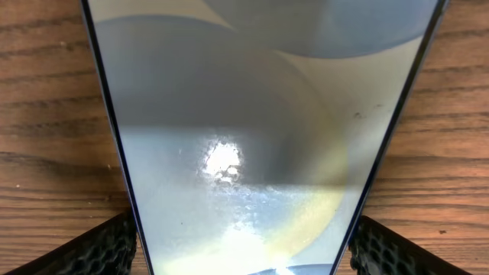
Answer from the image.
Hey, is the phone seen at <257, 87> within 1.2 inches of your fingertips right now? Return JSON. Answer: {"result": false}
